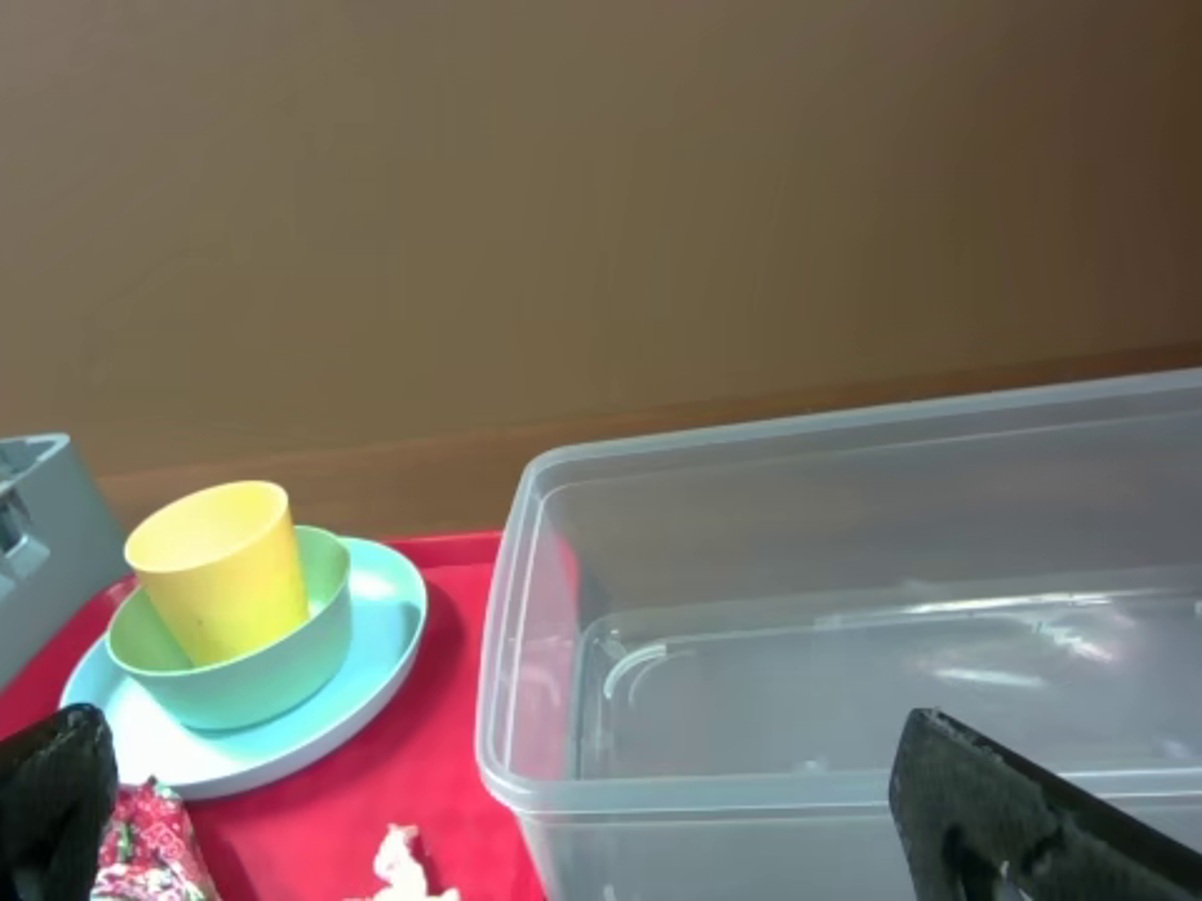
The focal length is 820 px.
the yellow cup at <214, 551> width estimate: 64 mm
